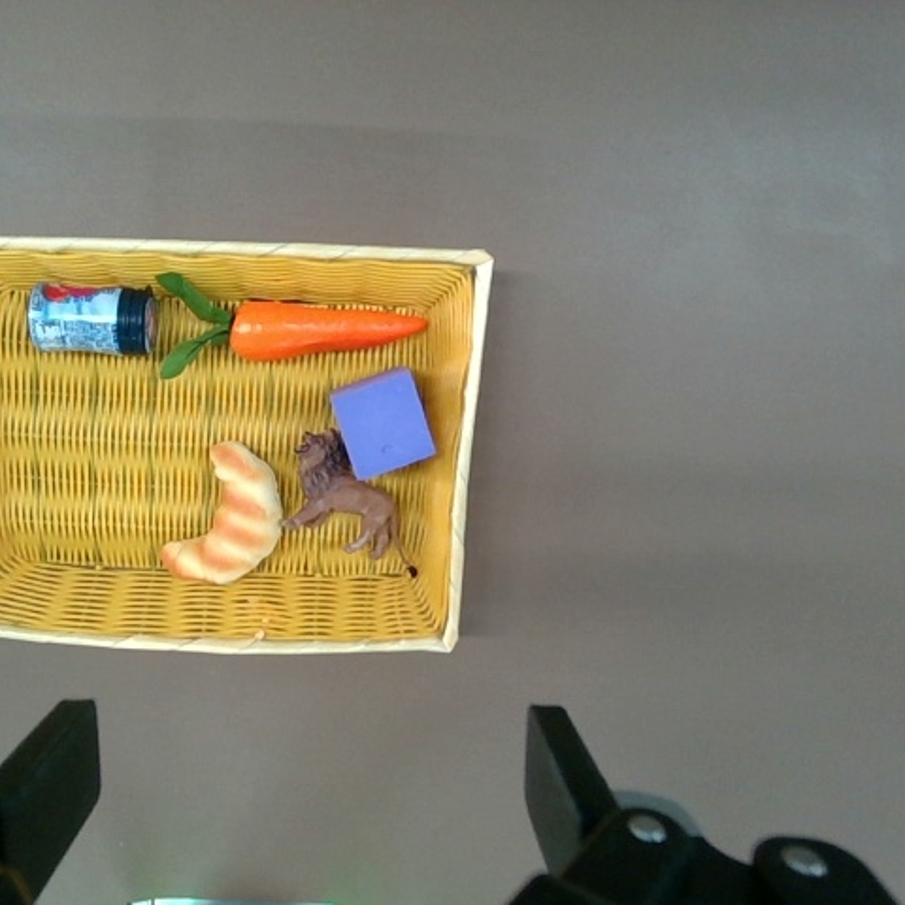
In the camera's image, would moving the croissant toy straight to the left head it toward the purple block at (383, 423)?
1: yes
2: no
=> 2
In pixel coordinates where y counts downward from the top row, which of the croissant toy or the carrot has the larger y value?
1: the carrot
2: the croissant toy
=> 2
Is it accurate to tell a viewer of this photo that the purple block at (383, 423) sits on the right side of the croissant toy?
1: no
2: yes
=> 2
